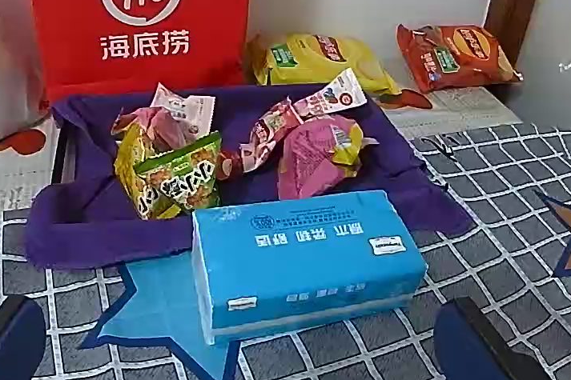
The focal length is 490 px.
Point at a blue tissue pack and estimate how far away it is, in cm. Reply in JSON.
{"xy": [281, 266], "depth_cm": 32.1}
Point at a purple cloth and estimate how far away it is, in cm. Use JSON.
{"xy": [77, 234], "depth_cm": 36.1}
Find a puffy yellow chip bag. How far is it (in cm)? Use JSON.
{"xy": [299, 56], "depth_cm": 60.3}
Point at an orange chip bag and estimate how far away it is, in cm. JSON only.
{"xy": [446, 56], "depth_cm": 65.8}
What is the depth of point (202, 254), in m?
0.328
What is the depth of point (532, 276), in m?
0.379
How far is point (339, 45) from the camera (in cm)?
64.1
